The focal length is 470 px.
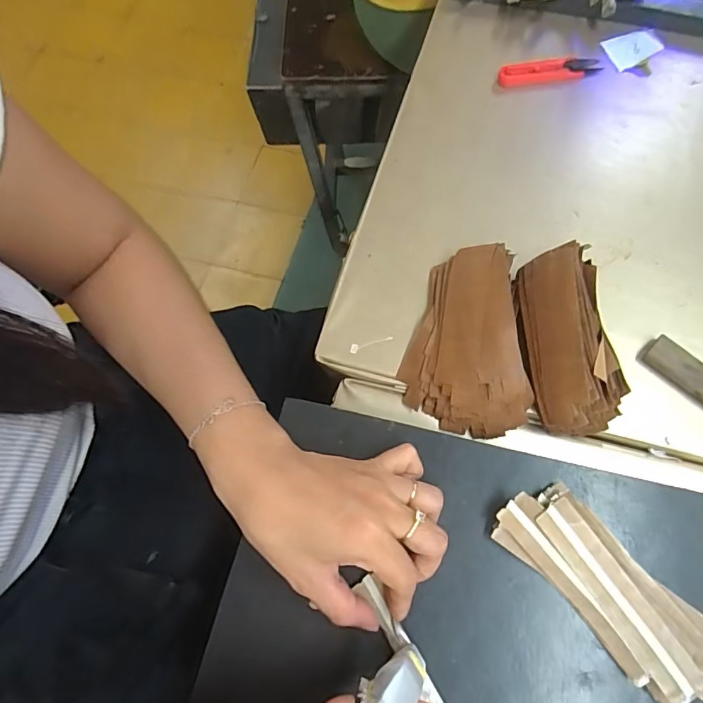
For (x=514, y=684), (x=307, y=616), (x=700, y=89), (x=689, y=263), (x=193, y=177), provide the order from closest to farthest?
1. (x=514, y=684)
2. (x=307, y=616)
3. (x=689, y=263)
4. (x=700, y=89)
5. (x=193, y=177)

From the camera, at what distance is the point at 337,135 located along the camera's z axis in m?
0.923

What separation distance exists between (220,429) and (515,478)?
0.194 meters

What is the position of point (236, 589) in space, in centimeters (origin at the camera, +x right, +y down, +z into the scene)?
(-7.1, 15.6, 31.7)

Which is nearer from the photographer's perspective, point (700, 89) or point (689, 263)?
point (689, 263)

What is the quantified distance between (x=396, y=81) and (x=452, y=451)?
2.275 feet

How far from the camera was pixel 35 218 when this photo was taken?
297mm

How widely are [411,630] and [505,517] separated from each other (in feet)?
0.298

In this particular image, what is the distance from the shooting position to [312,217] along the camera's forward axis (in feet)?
4.161

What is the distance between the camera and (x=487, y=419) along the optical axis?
0.322 meters

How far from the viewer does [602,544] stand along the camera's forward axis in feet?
0.866

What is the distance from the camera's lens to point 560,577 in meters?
0.273

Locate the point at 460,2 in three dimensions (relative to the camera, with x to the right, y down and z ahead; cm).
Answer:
(12.1, -36.9, 48.6)

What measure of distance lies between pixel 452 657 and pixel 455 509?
0.086 metres

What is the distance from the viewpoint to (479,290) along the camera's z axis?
33.8cm

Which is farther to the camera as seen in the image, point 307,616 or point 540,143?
point 540,143

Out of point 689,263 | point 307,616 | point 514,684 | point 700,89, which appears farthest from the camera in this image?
point 700,89

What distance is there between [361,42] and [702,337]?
0.719 metres

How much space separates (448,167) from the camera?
42.8 cm

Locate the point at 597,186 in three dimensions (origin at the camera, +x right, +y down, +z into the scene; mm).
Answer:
(225, -150, 393)

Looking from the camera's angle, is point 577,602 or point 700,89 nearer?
point 577,602

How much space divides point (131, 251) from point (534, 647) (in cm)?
36.3

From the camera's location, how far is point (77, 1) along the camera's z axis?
1.586m
